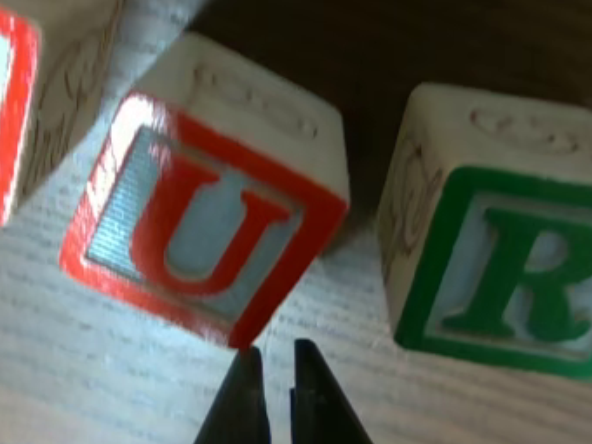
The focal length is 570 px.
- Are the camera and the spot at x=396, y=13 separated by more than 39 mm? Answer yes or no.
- yes
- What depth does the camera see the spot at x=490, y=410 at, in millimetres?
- 128 mm
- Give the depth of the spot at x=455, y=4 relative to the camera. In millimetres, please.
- 85 mm
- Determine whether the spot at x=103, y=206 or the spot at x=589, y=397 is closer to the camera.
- the spot at x=103, y=206
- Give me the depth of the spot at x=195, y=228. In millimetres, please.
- 71 mm
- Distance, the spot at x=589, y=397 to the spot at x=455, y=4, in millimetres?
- 89 mm
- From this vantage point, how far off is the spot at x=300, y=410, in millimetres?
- 73 mm
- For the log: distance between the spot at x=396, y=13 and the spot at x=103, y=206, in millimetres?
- 52 mm
